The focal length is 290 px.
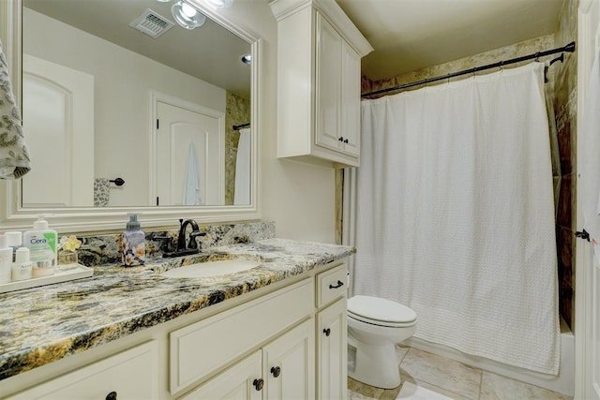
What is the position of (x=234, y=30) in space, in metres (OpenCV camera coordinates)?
(-0.33, -0.87, 1.46)

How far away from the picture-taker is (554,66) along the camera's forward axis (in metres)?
1.96

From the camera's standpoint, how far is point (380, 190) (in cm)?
224

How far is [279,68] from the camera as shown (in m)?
1.67

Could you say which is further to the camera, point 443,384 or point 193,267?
point 443,384

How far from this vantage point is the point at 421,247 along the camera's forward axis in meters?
2.05

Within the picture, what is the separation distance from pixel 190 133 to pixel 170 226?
436 millimetres

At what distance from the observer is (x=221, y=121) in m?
1.44

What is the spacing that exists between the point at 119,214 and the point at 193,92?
0.65m

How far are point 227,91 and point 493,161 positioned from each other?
1.69m

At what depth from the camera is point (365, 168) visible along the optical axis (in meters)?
2.31

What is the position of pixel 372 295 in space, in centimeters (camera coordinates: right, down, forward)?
(58, 76, 226)

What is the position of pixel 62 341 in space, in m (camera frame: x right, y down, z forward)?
(-0.36, 0.22, 0.43)

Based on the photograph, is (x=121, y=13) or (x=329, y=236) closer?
(x=121, y=13)

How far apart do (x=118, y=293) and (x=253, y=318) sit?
0.35 m

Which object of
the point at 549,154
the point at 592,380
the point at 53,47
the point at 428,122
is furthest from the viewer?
the point at 428,122

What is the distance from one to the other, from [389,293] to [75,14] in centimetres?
233

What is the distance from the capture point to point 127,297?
64cm

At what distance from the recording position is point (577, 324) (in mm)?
1496

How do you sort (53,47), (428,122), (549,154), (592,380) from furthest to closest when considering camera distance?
(428,122)
(549,154)
(592,380)
(53,47)

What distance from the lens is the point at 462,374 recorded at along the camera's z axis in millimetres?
1800

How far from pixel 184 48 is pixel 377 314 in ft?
5.60

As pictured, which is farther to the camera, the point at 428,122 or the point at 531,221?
the point at 428,122
